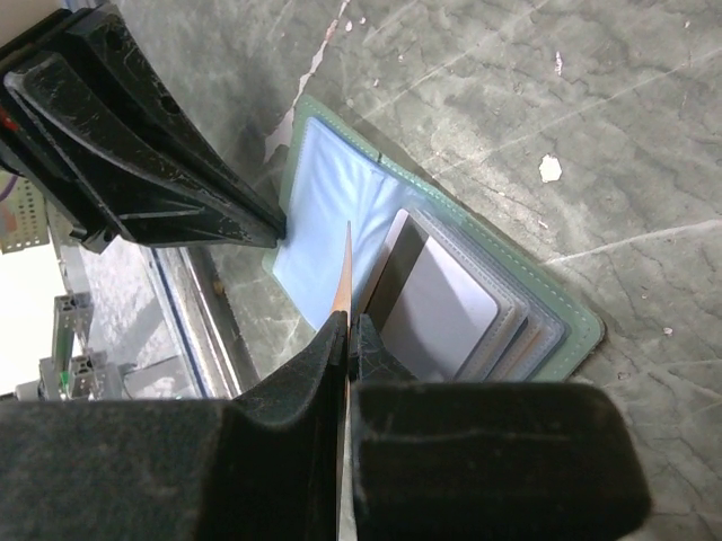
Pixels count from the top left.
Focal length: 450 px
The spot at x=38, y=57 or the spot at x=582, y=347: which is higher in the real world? spot at x=38, y=57
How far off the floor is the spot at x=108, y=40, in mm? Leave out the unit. 77
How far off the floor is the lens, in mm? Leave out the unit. 134
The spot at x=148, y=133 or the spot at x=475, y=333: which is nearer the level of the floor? spot at x=475, y=333
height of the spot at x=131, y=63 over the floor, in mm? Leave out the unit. 69
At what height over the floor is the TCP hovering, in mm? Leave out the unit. 38
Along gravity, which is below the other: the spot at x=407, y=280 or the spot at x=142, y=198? spot at x=407, y=280
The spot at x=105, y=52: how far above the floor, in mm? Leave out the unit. 79
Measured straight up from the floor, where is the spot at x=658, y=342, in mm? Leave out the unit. 0
